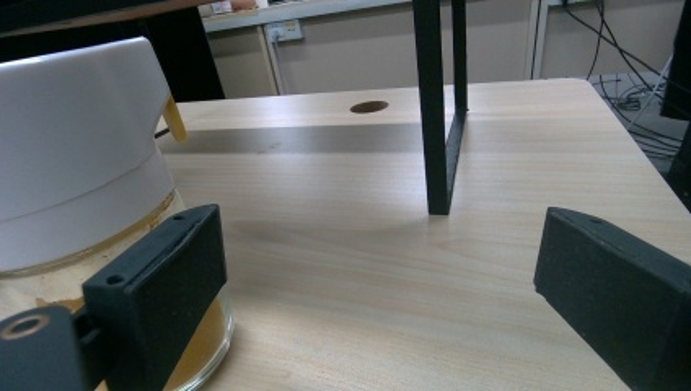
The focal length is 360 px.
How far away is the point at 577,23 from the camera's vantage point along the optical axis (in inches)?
47.54

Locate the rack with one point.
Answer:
[440, 123]

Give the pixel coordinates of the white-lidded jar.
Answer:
(83, 163)
